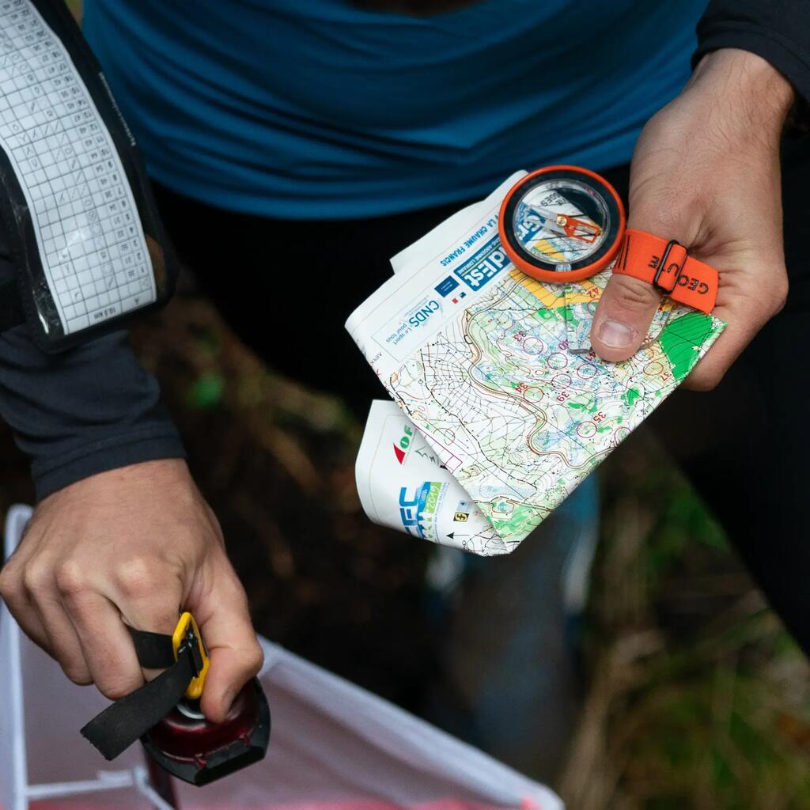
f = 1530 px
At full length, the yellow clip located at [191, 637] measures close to 0.03 m.
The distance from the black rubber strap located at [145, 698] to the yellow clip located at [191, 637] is 0.03 m.
